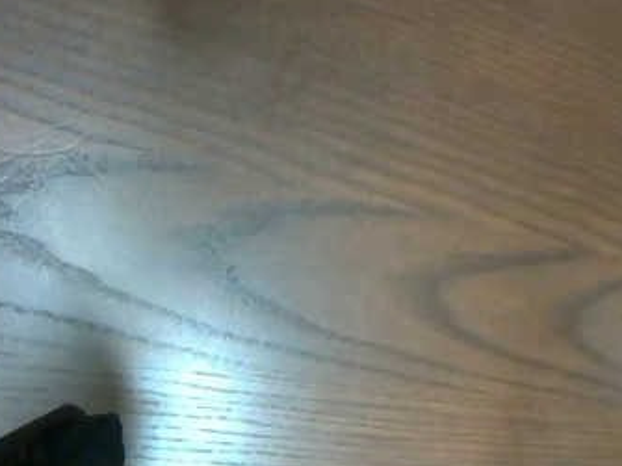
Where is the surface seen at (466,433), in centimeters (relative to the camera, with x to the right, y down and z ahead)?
(9.2, 11.8, 34.7)

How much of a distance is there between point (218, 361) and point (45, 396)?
0.247ft

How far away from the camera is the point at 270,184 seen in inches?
10.83

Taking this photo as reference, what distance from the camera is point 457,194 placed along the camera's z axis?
0.969 ft

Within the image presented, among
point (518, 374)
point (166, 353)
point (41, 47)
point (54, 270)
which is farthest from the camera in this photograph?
point (518, 374)

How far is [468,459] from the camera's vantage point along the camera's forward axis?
1.163 feet

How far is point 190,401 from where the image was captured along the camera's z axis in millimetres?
302

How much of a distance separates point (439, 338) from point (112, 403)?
164 millimetres

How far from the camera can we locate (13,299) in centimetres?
26.9

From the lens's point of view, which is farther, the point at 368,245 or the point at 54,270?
the point at 368,245

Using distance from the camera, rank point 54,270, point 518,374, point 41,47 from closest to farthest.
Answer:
point 41,47 < point 54,270 < point 518,374

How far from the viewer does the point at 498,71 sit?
0.915 ft

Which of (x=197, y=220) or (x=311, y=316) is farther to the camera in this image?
(x=311, y=316)

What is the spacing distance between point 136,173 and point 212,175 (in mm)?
31

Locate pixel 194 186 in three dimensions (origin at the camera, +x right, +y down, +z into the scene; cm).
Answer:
(-4.9, -2.0, 26.9)

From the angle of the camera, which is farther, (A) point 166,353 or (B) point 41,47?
(A) point 166,353

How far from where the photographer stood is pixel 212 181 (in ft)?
0.884

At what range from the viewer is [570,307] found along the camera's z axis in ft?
1.095

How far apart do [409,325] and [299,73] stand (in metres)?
0.140

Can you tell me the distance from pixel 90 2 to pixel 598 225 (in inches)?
10.60

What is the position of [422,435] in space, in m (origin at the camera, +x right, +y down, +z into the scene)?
(0.064, 0.116, 0.340)

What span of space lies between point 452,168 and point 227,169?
0.107 meters

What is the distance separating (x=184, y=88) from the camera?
255 mm
